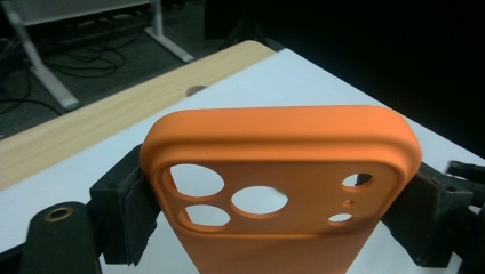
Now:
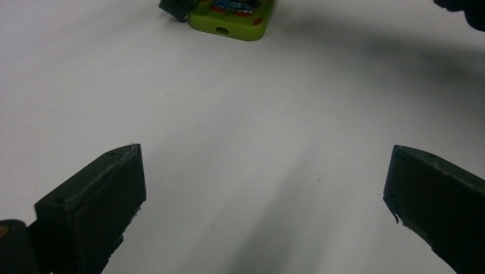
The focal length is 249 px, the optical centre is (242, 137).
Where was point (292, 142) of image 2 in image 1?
out of view
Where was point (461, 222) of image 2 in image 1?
on the gripper
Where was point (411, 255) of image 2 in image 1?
out of view
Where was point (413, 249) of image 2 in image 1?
out of view
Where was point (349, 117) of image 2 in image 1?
out of view
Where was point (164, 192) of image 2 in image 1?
out of view
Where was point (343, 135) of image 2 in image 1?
out of view
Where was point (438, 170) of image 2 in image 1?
on the gripper
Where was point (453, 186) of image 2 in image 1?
on the gripper
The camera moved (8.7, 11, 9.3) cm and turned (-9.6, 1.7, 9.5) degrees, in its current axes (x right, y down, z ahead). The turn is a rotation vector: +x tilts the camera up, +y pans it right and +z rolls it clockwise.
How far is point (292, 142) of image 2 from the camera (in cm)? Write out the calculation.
Match in image 1: out of view, so can't triangulate
Depth by eye ~ 17.7 cm
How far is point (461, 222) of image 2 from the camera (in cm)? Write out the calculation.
Match in image 1: it moves with the camera, so can't triangulate
Depth by eye ~ 6.5 cm
